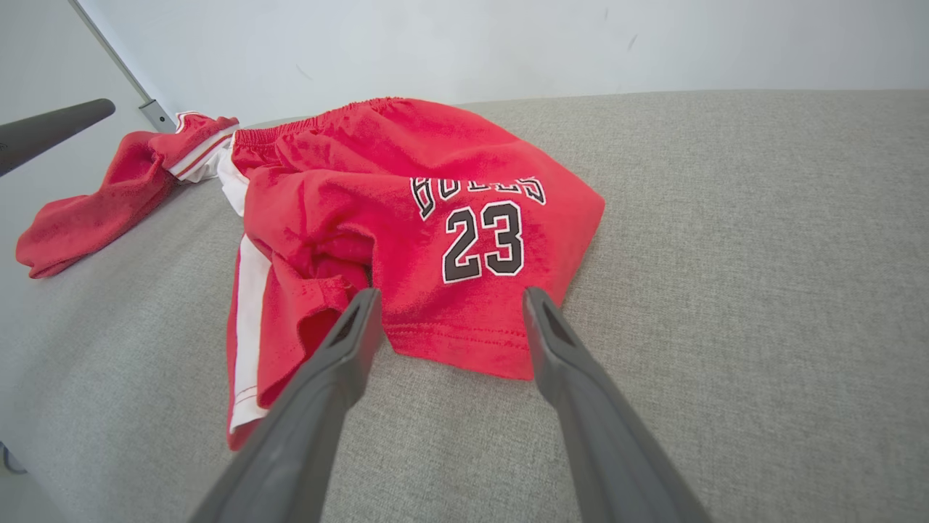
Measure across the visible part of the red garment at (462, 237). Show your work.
Actual span ≈ 21.8 cm
Edge pixels: (234, 290), (603, 205)
Span in pixels = √((603 − 234)² + (290 − 205)²) = 379 px
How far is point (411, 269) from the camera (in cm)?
16.8
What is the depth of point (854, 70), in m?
0.37
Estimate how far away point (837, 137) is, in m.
0.22
